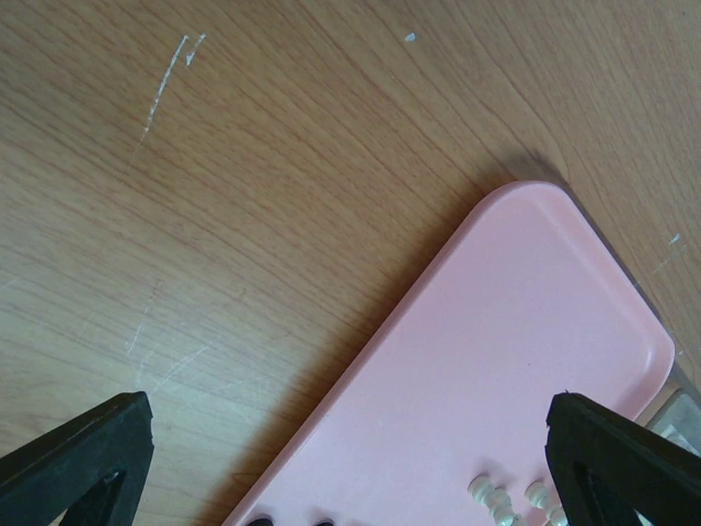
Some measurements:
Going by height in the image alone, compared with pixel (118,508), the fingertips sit higher.
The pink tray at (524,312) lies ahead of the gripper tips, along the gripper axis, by 12 cm.
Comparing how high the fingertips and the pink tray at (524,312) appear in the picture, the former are lower.
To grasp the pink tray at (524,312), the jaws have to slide right.
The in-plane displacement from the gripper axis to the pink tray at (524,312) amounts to 9 cm to the right and 4 cm down.
